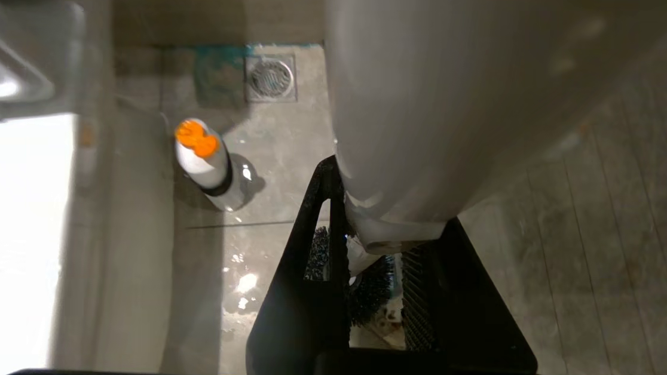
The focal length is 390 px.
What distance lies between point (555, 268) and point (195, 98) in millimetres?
757

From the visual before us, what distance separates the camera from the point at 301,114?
76.4 centimetres

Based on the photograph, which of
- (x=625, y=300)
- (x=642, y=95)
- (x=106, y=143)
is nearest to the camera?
(x=106, y=143)

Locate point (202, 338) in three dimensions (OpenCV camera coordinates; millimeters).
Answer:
(-220, 253, 640)

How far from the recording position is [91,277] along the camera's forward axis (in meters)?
0.309

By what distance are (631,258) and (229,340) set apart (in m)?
0.770

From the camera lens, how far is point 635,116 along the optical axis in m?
0.814

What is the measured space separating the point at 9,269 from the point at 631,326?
920 mm

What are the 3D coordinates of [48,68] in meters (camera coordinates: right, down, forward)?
(-0.199, -0.083, 0.266)

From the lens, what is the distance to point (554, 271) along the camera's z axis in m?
0.716

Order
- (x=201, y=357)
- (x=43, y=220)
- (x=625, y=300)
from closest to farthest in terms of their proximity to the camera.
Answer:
(x=43, y=220) < (x=201, y=357) < (x=625, y=300)

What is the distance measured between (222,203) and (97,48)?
33.9cm

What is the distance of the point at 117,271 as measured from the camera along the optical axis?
0.477 meters

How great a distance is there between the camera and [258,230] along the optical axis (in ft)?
2.273

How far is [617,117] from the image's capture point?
2.658ft

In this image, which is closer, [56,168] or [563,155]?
[56,168]

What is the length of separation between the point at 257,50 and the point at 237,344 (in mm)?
565

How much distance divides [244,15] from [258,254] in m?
0.434

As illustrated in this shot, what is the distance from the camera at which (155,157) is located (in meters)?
0.633

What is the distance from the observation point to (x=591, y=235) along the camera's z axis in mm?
741

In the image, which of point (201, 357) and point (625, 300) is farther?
point (625, 300)

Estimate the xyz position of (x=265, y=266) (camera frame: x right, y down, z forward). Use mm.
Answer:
(-120, 141, 680)

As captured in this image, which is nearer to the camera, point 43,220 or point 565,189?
point 43,220
